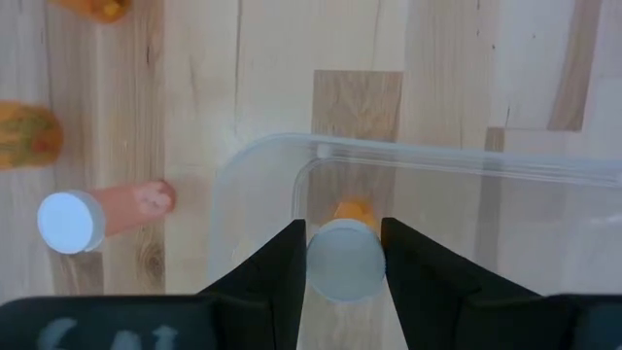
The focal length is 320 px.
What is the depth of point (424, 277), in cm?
7.1
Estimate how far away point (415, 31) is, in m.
0.156
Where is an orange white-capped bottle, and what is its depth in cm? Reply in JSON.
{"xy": [83, 217], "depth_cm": 12.8}
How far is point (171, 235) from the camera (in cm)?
19.1
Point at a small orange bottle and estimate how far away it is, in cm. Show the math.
Location: (31, 131)
Endpoints: (31, 106), (31, 165)
Apparent size = 165 - 106 = 59 px
Physical size ~ 3.5 cm
Distance from the camera = focal length * physical size / apparent size = 320 * 3.5 / 59 = 19.0 cm
